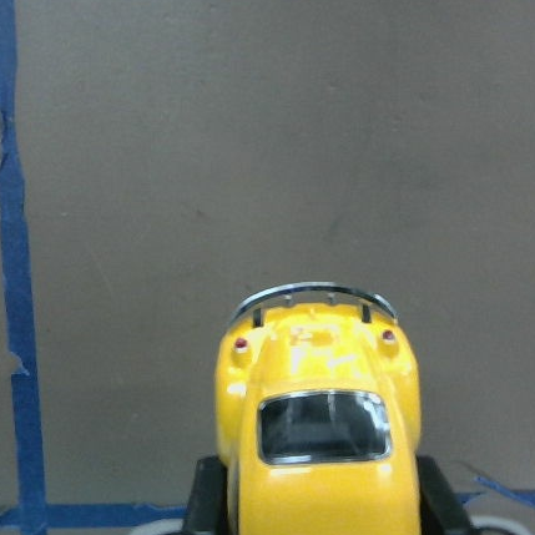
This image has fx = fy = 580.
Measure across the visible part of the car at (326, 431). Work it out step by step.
Real size ≈ 4.7 cm
Edges: (217, 434), (419, 430)
Apparent size = √((419 - 217)² + (434 - 430)²) = 202 px
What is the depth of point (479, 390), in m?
0.217
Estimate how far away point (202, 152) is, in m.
0.204
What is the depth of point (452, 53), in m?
0.201
